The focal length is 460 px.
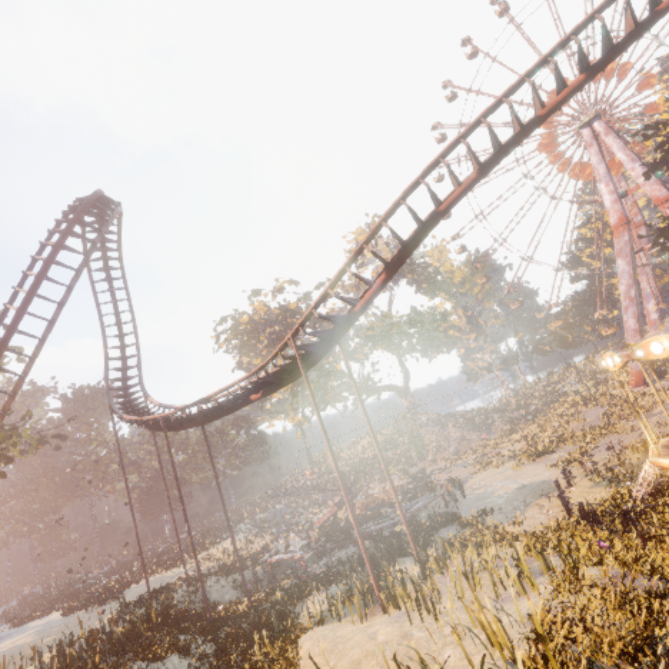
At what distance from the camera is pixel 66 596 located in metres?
41.8

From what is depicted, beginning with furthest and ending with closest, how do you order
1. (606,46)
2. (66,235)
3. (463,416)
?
1. (463,416)
2. (66,235)
3. (606,46)

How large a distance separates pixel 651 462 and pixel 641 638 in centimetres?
951

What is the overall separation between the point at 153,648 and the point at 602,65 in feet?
79.5

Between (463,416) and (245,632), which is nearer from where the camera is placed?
(245,632)

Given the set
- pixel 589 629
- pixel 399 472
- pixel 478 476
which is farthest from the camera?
pixel 399 472

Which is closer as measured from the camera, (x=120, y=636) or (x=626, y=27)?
(x=626, y=27)

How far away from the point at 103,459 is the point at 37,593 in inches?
817

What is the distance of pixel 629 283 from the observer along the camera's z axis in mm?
45125

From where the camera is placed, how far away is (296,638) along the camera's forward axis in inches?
591

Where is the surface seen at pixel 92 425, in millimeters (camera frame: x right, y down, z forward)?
(-39340, 14308, 75833)

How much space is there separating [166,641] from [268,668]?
492 centimetres

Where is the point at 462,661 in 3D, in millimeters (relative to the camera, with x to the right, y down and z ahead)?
(2722, 6867, 10292)

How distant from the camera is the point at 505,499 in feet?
78.7

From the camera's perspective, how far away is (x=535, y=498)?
22.2m

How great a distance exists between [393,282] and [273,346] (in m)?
24.8

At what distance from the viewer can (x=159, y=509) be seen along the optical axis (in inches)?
2489

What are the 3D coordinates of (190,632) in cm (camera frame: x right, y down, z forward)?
(-567, 1164, 1907)

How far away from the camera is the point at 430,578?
14.0 meters

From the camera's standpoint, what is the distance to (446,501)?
88.9ft

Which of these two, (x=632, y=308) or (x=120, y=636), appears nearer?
(x=120, y=636)

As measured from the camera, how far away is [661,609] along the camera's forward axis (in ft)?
30.4

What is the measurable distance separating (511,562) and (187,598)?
62.1 feet
